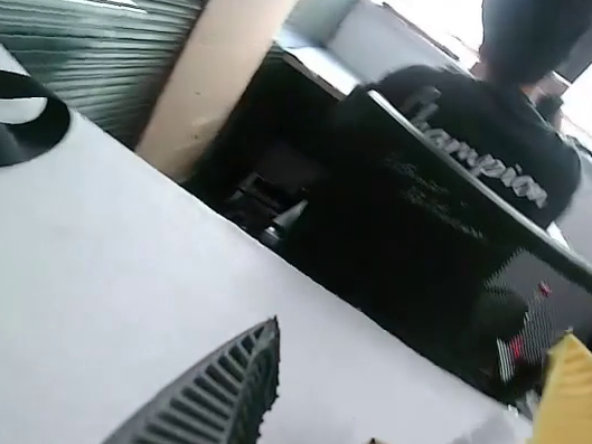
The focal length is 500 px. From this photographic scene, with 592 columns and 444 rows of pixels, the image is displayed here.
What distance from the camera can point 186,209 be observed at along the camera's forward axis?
52.5cm

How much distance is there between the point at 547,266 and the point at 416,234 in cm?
15.7

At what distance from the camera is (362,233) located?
0.68 meters

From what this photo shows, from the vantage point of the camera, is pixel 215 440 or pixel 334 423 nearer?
pixel 215 440

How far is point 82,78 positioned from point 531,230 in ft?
2.35

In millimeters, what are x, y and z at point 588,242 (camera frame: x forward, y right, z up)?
(2250, 1330, -92)

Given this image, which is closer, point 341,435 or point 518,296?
point 341,435

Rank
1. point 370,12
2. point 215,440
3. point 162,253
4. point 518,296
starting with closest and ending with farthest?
point 215,440
point 162,253
point 518,296
point 370,12

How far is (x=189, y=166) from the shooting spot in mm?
1491

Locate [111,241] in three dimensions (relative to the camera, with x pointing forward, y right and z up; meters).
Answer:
(0.429, -0.154, -0.016)

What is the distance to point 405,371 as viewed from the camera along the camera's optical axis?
1.644 feet

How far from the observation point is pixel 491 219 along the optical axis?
580 mm

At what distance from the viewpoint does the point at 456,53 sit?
212.2cm

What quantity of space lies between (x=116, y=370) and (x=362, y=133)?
0.40 meters

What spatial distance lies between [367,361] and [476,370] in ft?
1.00

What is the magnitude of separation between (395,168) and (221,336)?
1.038ft

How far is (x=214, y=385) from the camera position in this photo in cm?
9.3

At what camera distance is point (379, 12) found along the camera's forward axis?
6.966 feet

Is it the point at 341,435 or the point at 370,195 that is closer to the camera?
the point at 341,435

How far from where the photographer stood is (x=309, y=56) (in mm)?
1848

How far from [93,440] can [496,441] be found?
0.717ft

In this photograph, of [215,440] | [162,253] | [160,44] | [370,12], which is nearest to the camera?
[215,440]

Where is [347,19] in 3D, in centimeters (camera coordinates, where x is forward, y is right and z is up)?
(215.6, 22.0, 86.5)
